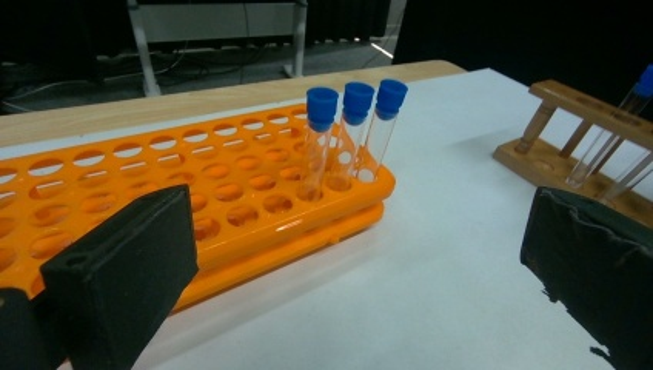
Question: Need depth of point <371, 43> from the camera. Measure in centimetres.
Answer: 251.5

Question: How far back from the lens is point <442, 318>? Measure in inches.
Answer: 8.3

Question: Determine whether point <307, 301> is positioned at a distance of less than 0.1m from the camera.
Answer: no

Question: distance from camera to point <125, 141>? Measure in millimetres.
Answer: 231

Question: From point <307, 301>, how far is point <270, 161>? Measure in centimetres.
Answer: 9.7

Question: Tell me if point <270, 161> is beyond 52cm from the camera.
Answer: no

